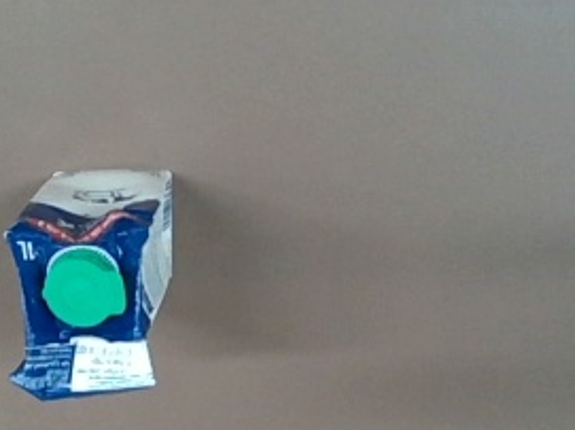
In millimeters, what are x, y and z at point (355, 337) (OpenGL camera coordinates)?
(45, -83, -553)

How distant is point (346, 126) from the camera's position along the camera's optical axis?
0.528 meters

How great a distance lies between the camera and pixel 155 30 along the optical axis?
1.657 feet

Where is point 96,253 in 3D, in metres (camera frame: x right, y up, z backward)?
(-0.078, -0.016, -0.332)

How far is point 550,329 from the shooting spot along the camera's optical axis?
22.36 inches

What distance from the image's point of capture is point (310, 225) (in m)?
0.537

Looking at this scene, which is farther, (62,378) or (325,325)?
(325,325)

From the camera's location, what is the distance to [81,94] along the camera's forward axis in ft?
1.660

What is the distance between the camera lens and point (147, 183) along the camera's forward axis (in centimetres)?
47.2

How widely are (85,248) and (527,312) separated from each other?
33.9cm

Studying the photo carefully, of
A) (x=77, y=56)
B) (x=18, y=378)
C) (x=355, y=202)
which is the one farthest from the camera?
(x=355, y=202)

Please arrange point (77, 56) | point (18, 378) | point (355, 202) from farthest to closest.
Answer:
point (355, 202) > point (77, 56) > point (18, 378)

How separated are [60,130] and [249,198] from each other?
0.125 metres

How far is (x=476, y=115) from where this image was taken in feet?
1.762

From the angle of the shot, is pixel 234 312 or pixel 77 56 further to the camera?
pixel 234 312

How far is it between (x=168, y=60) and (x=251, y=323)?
17.6cm

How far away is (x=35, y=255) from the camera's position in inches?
13.20

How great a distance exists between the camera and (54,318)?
13.27 inches

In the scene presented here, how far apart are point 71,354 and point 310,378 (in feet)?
0.809

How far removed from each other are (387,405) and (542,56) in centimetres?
24.4

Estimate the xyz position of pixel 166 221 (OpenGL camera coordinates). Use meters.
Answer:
(-0.068, -0.004, -0.463)

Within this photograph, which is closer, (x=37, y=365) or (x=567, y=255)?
(x=37, y=365)

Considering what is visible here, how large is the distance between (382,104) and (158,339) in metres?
0.208
